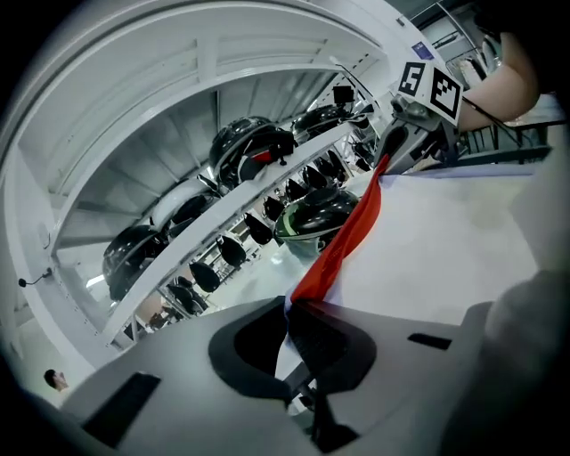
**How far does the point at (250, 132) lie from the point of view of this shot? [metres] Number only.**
0.346

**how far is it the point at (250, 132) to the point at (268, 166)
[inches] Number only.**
4.7

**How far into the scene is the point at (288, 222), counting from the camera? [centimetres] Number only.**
61.9

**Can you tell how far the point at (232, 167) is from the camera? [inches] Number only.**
16.4

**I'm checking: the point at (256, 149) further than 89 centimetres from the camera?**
nope

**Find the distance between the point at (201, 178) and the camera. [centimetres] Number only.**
85.8

